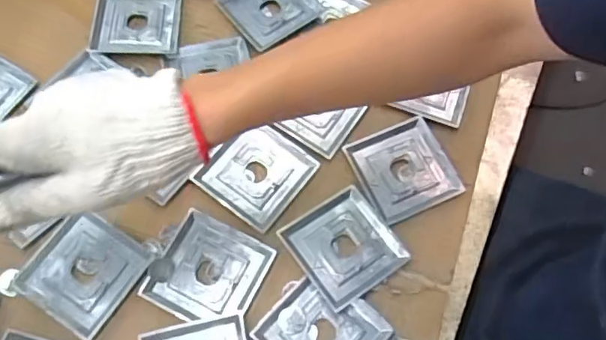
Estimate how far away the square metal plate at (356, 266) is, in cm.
50.9
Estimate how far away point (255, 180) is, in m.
0.529
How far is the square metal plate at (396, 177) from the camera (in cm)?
54.4
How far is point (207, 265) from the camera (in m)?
0.494
